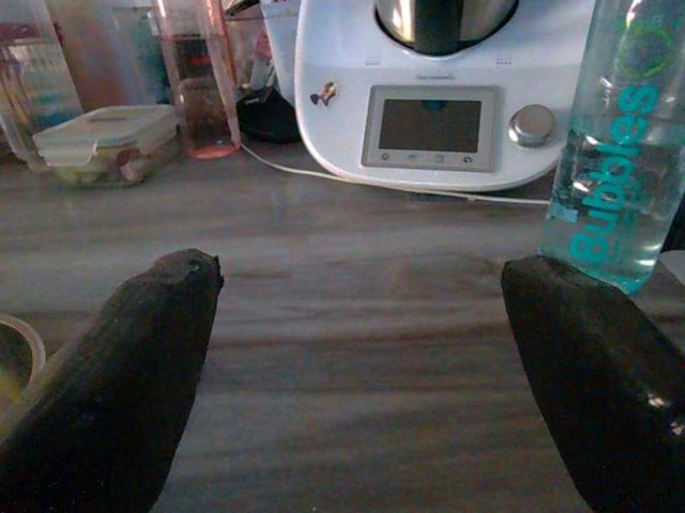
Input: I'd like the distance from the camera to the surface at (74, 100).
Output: ~52.7 centimetres
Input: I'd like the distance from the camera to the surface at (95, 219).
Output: ~39.7 centimetres
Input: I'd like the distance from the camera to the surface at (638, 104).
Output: ~20.9 centimetres
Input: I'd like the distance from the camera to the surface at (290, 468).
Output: ~17.6 centimetres
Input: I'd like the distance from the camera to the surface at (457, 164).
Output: ~37.6 centimetres
